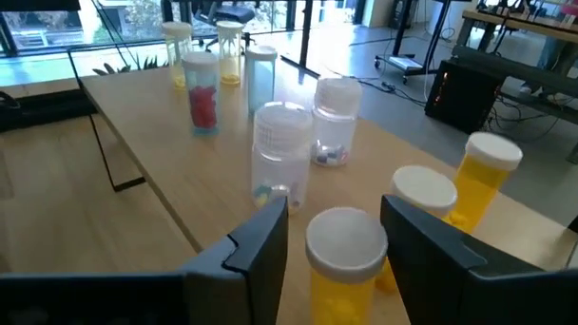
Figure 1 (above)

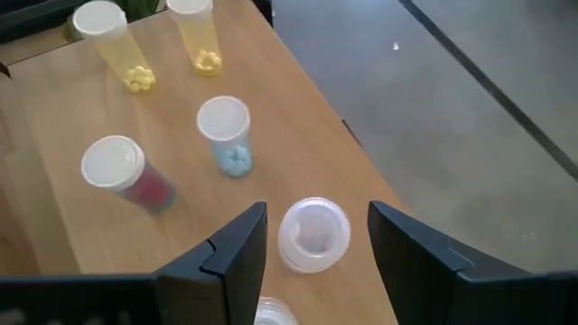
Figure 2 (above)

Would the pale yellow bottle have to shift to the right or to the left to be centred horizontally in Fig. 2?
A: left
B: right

B

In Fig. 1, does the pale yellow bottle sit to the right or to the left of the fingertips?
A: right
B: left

A

